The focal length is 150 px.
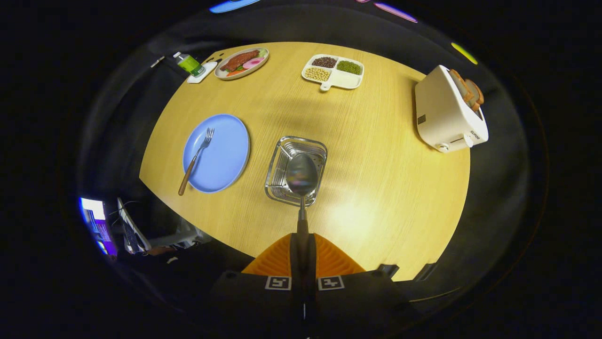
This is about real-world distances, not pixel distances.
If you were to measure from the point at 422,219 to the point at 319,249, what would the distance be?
29.9 centimetres

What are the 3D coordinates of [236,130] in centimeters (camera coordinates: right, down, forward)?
(-15.9, -12.2, 32.2)

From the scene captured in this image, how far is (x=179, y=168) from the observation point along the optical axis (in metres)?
0.342

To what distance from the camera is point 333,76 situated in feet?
1.021

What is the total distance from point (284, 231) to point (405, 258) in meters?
0.290

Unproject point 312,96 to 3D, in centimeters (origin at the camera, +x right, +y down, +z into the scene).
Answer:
(1.7, -21.9, 32.6)

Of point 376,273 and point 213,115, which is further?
point 213,115

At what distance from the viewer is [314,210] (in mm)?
291

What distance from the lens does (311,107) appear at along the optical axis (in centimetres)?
32.2

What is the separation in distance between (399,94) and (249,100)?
0.404m

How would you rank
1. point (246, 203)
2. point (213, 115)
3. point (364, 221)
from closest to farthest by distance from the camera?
1. point (364, 221)
2. point (246, 203)
3. point (213, 115)

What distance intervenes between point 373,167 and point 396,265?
0.868 ft

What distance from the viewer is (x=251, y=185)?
312 mm

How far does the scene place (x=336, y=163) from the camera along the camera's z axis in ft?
0.979

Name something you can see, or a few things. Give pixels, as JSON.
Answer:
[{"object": "holder", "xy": [282, 162]}, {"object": "spoon", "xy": [302, 176]}]

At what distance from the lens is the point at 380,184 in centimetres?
28.3

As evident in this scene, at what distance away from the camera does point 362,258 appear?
264 mm

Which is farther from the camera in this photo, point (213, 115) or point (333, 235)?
point (213, 115)
